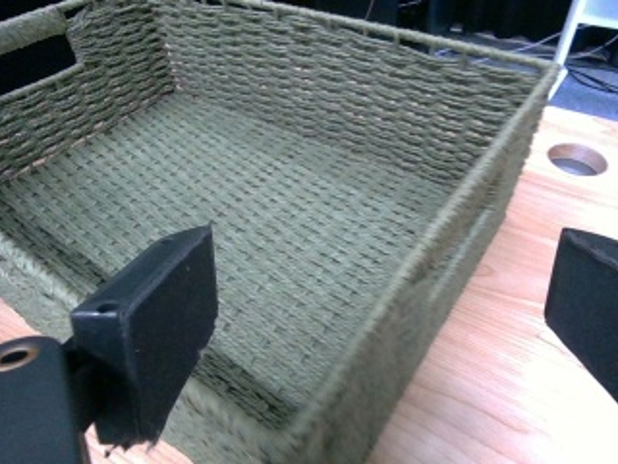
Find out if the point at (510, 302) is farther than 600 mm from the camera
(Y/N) N
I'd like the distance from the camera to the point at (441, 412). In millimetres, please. 217
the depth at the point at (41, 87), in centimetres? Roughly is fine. 38
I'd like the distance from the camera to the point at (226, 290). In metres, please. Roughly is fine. 0.28
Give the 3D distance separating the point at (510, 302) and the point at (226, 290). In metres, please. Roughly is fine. 0.18
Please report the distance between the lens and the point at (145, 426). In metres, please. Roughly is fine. 0.07
